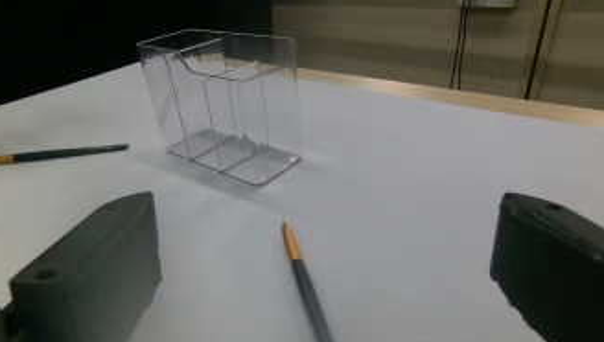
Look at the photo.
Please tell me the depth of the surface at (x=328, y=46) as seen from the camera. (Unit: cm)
About 171.8 cm.
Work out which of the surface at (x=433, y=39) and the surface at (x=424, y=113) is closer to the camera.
The surface at (x=424, y=113), it seems.
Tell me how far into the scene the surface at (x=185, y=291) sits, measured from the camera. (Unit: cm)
The surface at (x=185, y=291) sits about 21.9 cm away.
